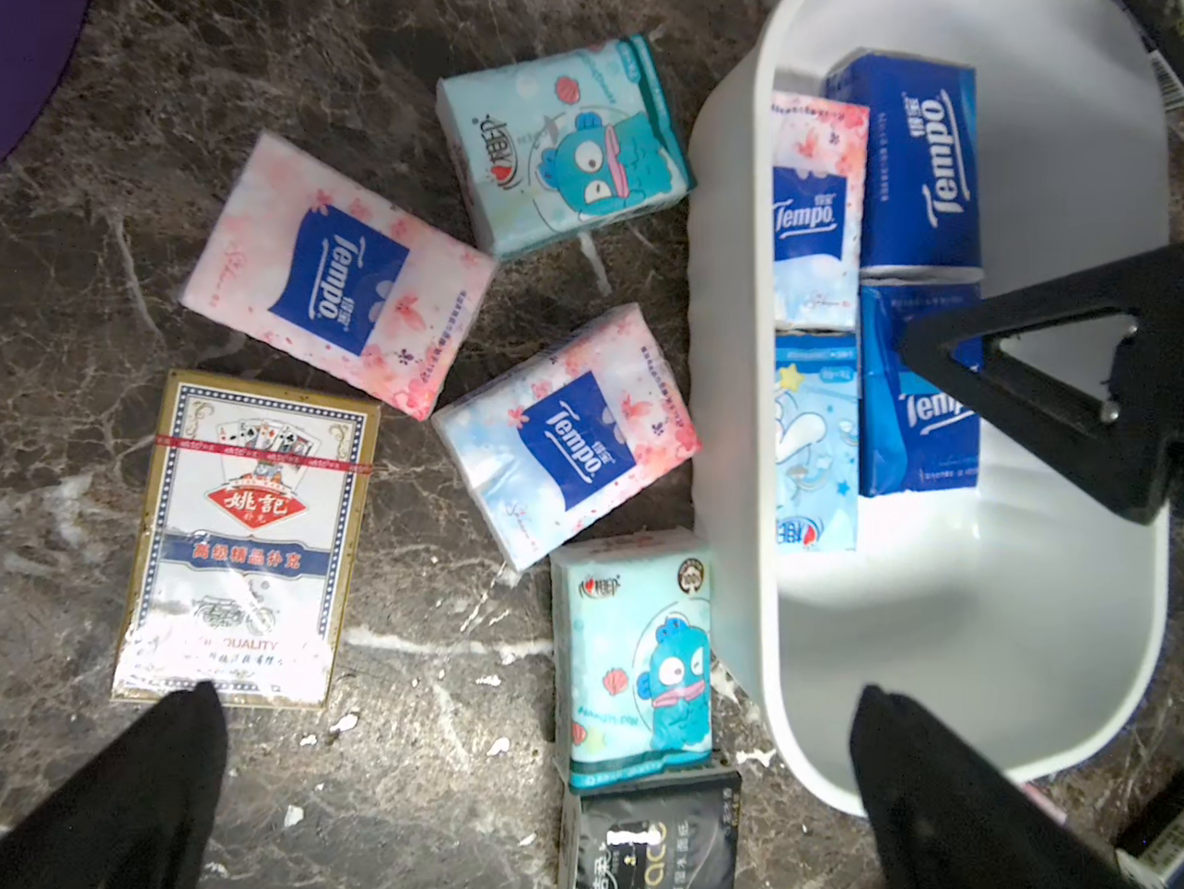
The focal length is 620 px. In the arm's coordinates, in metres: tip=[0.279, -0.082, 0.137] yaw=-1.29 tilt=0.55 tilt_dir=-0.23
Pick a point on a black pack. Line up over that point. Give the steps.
Black pack: pixel (649, 854)
Where the gripper would land: (447, 532)
Offset right in the picture: about 0.066 m
Offset up in the picture: about -0.103 m
Picture right, in the arm's axes = (cos(yaw), sin(yaw)) = (cos(-1.29), sin(-1.29)) = (0.277, -0.961)
Picture up, in the arm's axes = (-sin(yaw), cos(yaw)) = (0.961, 0.277)
Move = offset right * picture right + offset up * picture up = 0.066 * (0.277, -0.961) + (-0.103) * (0.961, 0.277) = (-0.081, -0.092) m
New position = tip + move = (0.279, -0.082) + (-0.081, -0.092) = (0.198, -0.174) m
Distance to move = sqrt((-0.081)^2 + (-0.092)^2) = 0.123 m
Lined up to begin with (within 0.02 m)? 0.123 >= 0.02, so no
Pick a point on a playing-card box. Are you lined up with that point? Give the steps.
Playing-card box: pixel (248, 538)
Where the gripper would land: (447, 532)
Offset right in the picture: about -0.059 m
Offset up in the picture: about 0.007 m
Picture right, in the arm's axes = (cos(yaw), sin(yaw)) = (cos(-1.29), sin(-1.29)) = (0.277, -0.961)
Picture up, in the arm's axes = (-sin(yaw), cos(yaw)) = (0.961, 0.277)
Move = offset right * picture right + offset up * picture up = -0.059 * (0.277, -0.961) + 0.007 * (0.961, 0.277) = (-0.010, 0.059) m
New position = tip + move = (0.279, -0.082) + (-0.010, 0.059) = (0.269, -0.023) m
Distance to move = sqrt((-0.010)^2 + 0.059^2) = 0.060 m
Lined up (within 0.02 m)? 0.060 >= 0.02, so no
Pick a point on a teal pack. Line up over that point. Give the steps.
Teal pack: pixel (635, 658)
Where the gripper would land: (447, 532)
Offset right in the picture: about 0.056 m
Offset up in the picture: about -0.036 m
Picture right, in the arm's axes = (cos(yaw), sin(yaw)) = (cos(-1.29), sin(-1.29)) = (0.277, -0.961)
Picture up, in the arm's axes = (-sin(yaw), cos(yaw)) = (0.961, 0.277)
Move = offset right * picture right + offset up * picture up = 0.056 * (0.277, -0.961) + (-0.036) * (0.961, 0.277) = (-0.019, -0.064) m
New position = tip + move = (0.279, -0.082) + (-0.019, -0.064) = (0.260, -0.146) m
Distance to move = sqrt((-0.019)^2 + (-0.064)^2) = 0.067 m
Lined up to begin with (within 0.02 m)? 0.067 >= 0.02, so no
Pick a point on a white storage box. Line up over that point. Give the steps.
White storage box: pixel (1024, 649)
Where the gripper would land: (447, 532)
Offset right in the picture: about 0.216 m
Offset up in the picture: about -0.050 m
Picture right, in the arm's axes = (cos(yaw), sin(yaw)) = (cos(-1.29), sin(-1.29)) = (0.277, -0.961)
Picture up, in the arm's axes = (-sin(yaw), cos(yaw)) = (0.961, 0.277)
Move = offset right * picture right + offset up * picture up = 0.216 * (0.277, -0.961) + (-0.050) * (0.961, 0.277) = (0.012, -0.221) m
New position = tip + move = (0.279, -0.082) + (0.012, -0.221) = (0.291, -0.303) m
Distance to move = sqrt(0.012^2 + (-0.221)^2) = 0.221 m
Lined up to begin with (within 0.02 m)? 0.221 >= 0.02, so no
